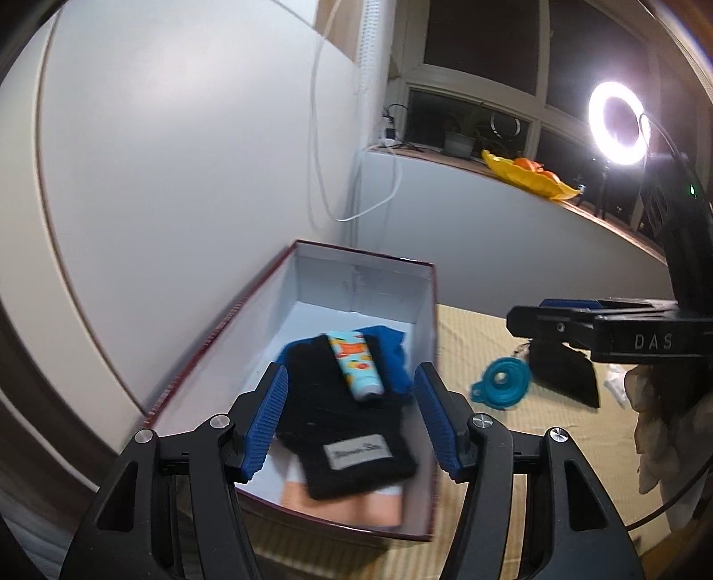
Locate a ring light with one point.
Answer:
[616, 123]

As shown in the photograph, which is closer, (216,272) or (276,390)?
(276,390)

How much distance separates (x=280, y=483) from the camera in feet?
0.614

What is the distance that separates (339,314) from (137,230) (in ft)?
0.994

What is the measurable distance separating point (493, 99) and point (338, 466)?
145.3cm

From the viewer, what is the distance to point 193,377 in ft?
0.593

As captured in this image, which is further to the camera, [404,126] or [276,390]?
[404,126]

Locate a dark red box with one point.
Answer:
(425, 308)

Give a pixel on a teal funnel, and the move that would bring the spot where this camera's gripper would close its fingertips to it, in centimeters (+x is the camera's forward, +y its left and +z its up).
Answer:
(503, 382), offset (16.3, -19.0, -7.2)

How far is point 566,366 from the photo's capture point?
0.294m

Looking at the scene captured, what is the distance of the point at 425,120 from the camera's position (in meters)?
1.086

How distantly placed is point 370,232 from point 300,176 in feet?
1.203

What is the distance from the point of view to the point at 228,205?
20.8 centimetres

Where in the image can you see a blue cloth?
(391,353)

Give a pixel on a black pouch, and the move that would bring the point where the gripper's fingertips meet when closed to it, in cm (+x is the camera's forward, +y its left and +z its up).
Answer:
(563, 373), offset (15.6, -29.6, -7.2)

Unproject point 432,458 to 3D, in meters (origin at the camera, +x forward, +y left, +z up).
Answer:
(0.141, -0.049, -0.098)

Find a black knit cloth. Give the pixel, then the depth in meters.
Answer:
(343, 428), 0.186 meters

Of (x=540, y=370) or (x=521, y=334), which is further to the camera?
(x=540, y=370)

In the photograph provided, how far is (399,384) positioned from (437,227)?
1.583 ft

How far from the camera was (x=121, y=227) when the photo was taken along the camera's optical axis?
0.109 m

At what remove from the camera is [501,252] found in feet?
2.010

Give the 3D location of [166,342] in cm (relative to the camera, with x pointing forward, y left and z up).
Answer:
(16.6, 13.5, -3.3)

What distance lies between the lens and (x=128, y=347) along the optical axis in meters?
0.128
